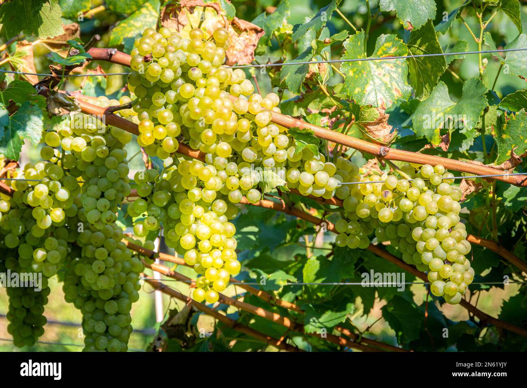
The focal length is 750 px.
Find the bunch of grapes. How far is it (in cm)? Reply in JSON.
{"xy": [413, 224], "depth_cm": 72.0}
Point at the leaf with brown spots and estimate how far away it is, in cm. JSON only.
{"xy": [375, 72], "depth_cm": 73.1}
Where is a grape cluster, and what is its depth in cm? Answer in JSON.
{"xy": [103, 289], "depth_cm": 76.9}
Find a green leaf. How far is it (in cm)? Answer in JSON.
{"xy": [425, 64], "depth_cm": 75.2}
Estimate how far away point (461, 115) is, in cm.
77.0
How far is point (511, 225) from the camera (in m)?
0.85
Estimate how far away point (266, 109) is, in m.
0.68
